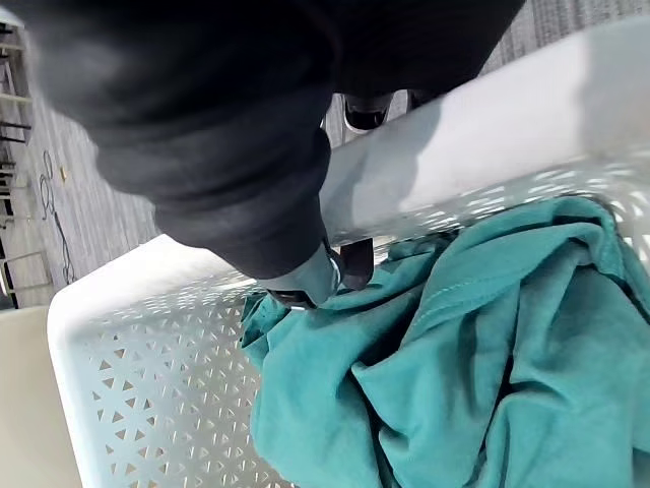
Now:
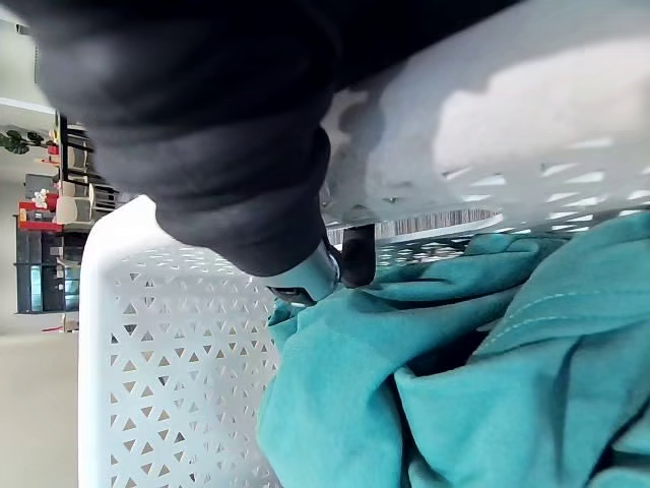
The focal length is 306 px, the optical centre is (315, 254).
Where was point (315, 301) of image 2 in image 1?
on the gripper
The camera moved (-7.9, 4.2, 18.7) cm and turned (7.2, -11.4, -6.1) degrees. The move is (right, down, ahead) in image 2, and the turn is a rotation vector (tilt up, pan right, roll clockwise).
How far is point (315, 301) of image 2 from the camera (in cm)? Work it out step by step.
Match in image 1: it moves with the camera, so can't triangulate
Estimated depth: about 10.2 cm
